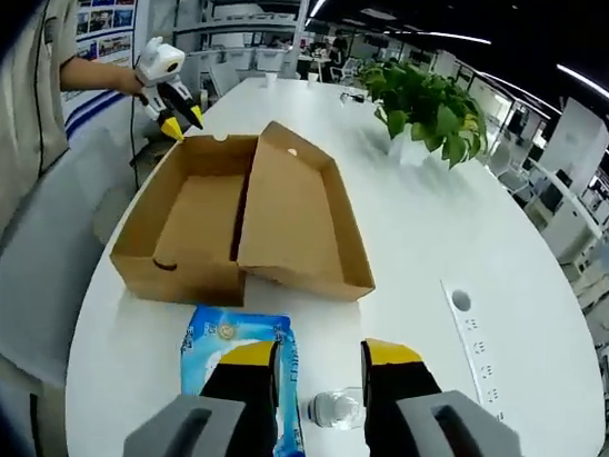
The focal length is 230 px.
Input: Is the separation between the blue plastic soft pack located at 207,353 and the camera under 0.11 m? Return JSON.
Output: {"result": false}
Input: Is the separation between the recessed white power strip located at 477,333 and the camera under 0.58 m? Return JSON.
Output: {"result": true}
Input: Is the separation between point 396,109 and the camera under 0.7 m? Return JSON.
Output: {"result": true}
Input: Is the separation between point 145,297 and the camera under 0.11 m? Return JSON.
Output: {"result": false}
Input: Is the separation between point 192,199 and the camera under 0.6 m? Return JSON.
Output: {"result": true}
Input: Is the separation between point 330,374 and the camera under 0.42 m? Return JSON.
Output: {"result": true}
